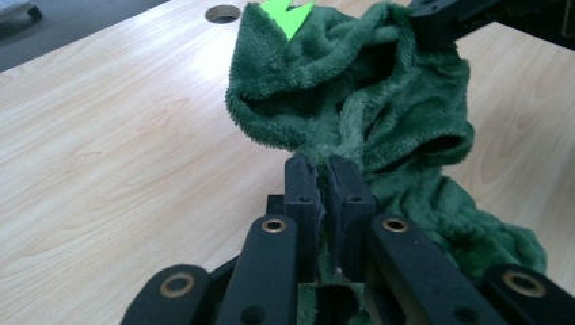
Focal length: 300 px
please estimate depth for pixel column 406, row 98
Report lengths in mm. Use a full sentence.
Along the camera's viewing axis, pixel column 406, row 98 is 157 millimetres out.
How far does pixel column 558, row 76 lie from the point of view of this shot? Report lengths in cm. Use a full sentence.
Along the camera's viewing axis, pixel column 558, row 76 is 34.2 centimetres out.
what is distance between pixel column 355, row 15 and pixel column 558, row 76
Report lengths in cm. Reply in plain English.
Straight-line distance, pixel column 355, row 15 to pixel column 558, row 76: 25.4 centimetres.
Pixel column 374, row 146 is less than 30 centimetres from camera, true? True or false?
true
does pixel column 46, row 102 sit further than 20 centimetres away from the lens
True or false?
true
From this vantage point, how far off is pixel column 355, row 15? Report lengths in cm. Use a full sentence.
Relative to the camera, pixel column 355, row 15 sits at a depth of 41.0 centimetres.
